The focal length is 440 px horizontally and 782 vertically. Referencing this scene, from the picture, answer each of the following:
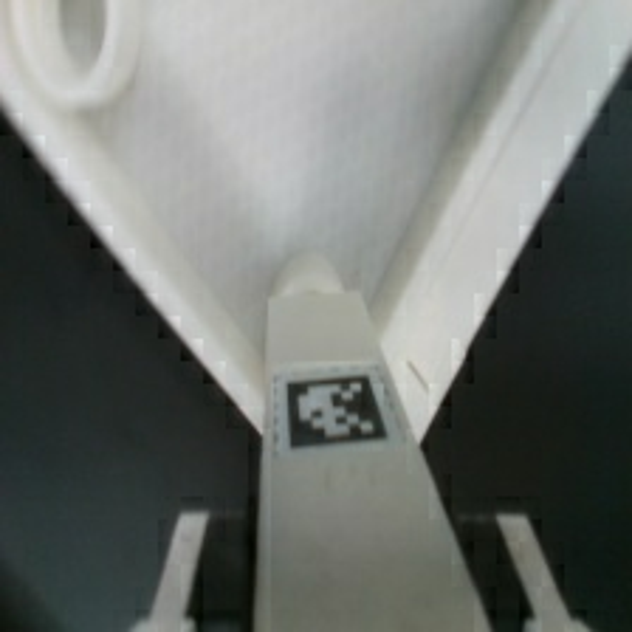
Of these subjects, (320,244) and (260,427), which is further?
(320,244)

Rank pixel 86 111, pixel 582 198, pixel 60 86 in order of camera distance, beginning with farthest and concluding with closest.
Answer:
pixel 582 198
pixel 86 111
pixel 60 86

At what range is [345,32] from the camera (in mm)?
173

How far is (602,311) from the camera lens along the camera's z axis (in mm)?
201

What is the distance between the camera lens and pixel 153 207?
177mm

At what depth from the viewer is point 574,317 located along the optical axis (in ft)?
0.66

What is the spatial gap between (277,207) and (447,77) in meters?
0.07

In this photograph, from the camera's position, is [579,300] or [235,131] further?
[579,300]

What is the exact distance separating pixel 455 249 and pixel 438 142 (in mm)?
33

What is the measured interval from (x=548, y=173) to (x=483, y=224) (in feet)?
0.08

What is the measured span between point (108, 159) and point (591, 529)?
0.772ft

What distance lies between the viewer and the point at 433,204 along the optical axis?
17.3 centimetres

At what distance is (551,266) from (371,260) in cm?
8.0

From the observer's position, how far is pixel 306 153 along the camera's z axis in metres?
0.18

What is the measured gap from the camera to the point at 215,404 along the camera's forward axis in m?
0.19

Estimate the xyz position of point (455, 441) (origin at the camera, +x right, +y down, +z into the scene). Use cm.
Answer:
(6.2, 3.3, 20.3)

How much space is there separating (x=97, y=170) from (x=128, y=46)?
0.088ft

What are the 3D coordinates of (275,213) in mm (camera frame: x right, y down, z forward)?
(-19, -22, 181)

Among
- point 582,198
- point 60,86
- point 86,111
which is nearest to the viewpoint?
point 60,86

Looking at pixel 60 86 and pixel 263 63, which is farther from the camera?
pixel 263 63

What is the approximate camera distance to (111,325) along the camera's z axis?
18.3cm

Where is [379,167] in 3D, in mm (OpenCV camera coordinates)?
(24, -33, 182)

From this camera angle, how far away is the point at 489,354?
7.83 inches
